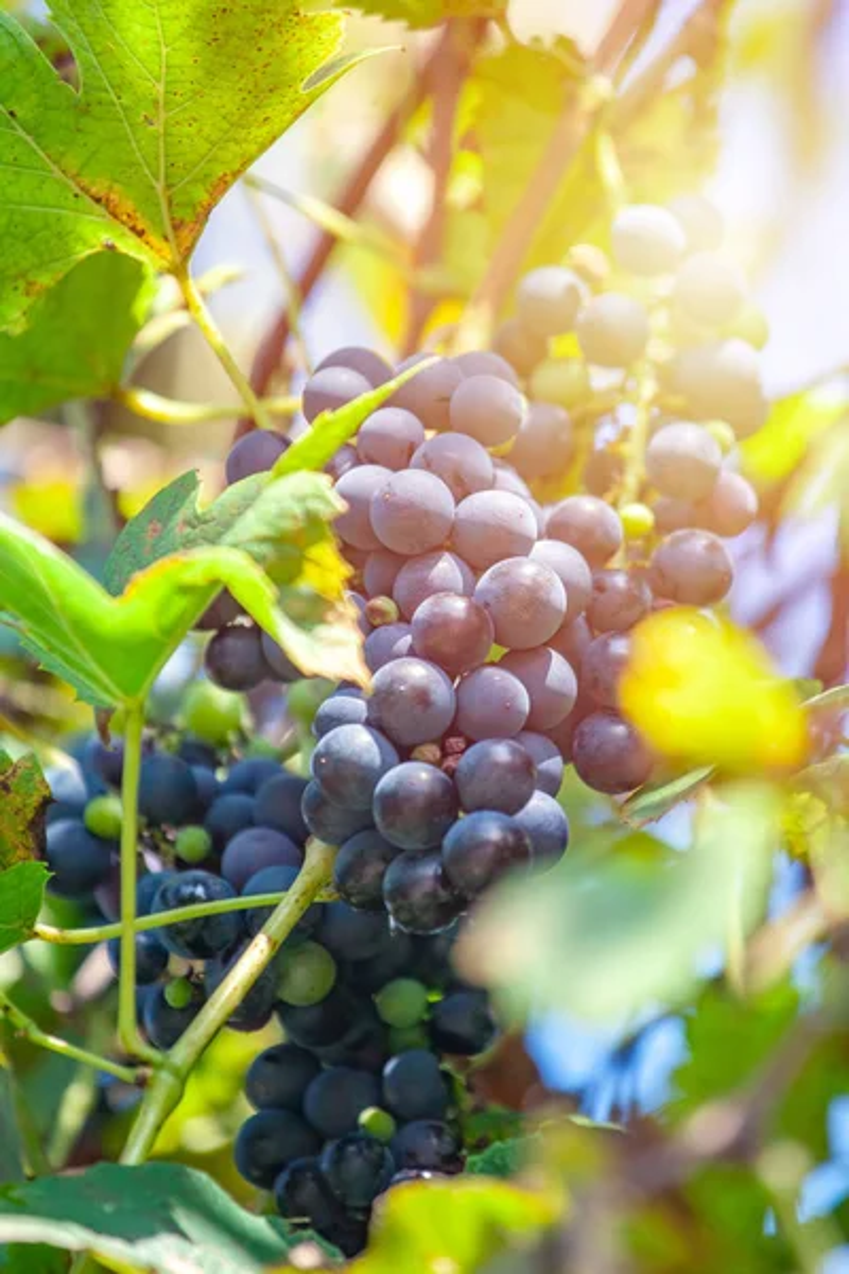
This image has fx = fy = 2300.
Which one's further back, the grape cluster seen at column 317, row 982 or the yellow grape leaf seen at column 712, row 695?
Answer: The grape cluster.
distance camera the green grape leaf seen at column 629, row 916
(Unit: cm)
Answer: 35.1 centimetres.
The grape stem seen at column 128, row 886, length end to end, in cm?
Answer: 7.2 centimetres.
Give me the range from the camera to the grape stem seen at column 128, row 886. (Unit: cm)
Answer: 46.7 centimetres.
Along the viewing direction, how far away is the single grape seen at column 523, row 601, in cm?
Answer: 47.3 centimetres.
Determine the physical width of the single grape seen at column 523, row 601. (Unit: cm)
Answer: 1.6 centimetres.
